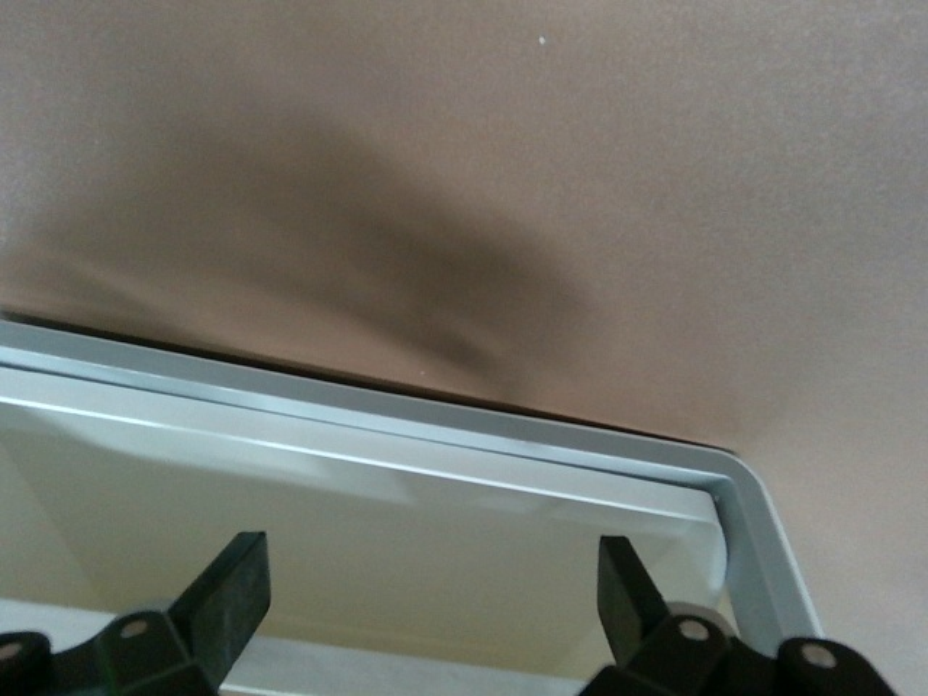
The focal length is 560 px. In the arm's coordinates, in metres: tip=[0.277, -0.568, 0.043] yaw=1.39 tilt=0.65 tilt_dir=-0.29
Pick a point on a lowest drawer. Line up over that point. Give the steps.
Lowest drawer: at (434, 506)
Where the gripper would land: (443, 487)
Offset right in the image ≈ -0.004 m
Offset up in the image ≈ -0.015 m
Image right, in the arm's axes = (cos(yaw), sin(yaw)) = (cos(1.39), sin(1.39)) = (0.180, 0.984)
Image up, in the arm's axes = (-sin(yaw), cos(yaw)) = (-0.984, 0.180)
Move = offset right × image right + offset up × image up = -0.004 × (0.180, 0.984) + (-0.015) × (-0.984, 0.180) = (0.014, -0.007) m
New position = tip + move = (0.277, -0.568) + (0.014, -0.007) = (0.291, -0.575) m
Length of the move = √(0.014² + (-0.007)²) = 0.016 m
Lined up already (within 0.02 m)? 0.016 < 0.02, so yes
